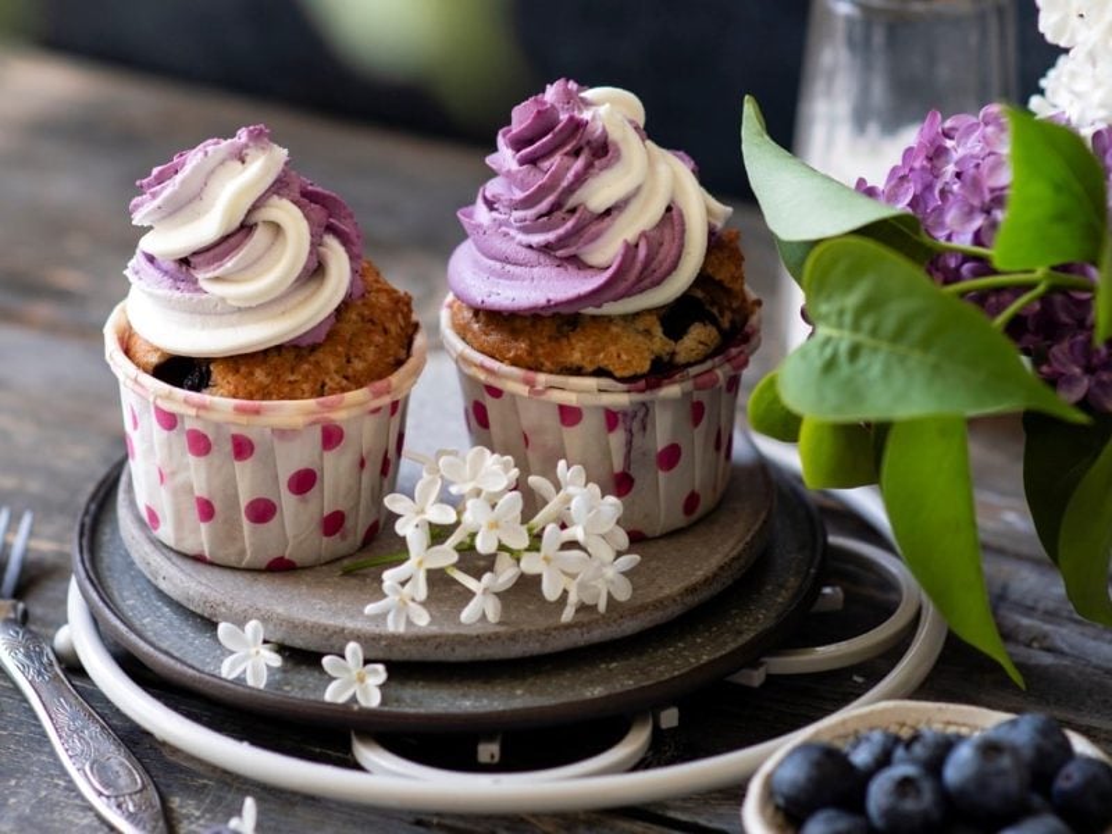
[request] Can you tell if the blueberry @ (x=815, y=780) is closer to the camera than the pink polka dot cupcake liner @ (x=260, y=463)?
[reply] Yes
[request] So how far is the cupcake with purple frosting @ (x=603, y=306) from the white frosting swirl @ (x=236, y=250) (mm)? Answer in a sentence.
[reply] I'd say 80 mm.
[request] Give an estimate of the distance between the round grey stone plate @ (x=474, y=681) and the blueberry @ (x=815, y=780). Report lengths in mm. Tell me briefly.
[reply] approx 84 mm
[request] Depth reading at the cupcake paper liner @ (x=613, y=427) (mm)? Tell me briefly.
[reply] About 536 mm.
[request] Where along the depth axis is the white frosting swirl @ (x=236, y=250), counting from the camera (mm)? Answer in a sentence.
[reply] It's about 515 mm away.
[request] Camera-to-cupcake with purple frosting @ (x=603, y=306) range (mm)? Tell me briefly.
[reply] Looks like 527 mm.
